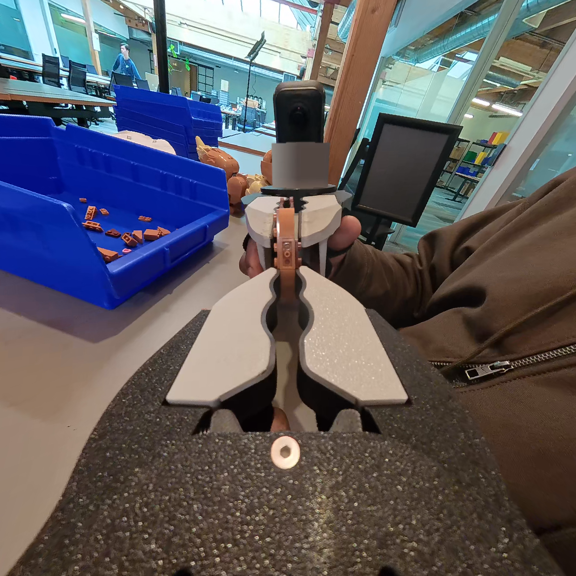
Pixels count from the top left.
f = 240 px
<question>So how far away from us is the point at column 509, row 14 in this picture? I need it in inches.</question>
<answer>~78.6 in</answer>
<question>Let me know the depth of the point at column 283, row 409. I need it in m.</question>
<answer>~0.183 m</answer>
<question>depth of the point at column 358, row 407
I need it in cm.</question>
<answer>~6.2 cm</answer>
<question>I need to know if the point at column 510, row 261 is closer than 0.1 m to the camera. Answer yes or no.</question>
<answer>No</answer>
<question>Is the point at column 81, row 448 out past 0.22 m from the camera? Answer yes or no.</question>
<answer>No</answer>
